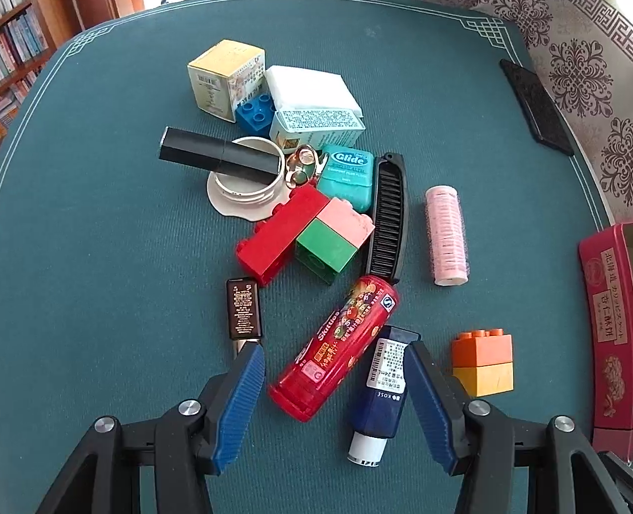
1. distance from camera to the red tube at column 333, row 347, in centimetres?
15.3 centimetres
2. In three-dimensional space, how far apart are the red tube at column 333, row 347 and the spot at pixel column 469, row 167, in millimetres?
202 millimetres
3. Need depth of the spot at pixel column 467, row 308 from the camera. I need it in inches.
7.9 inches
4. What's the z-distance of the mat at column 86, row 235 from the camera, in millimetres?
190 millimetres
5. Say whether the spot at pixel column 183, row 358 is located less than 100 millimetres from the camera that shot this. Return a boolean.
false
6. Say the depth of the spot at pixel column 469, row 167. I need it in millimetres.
242 millimetres
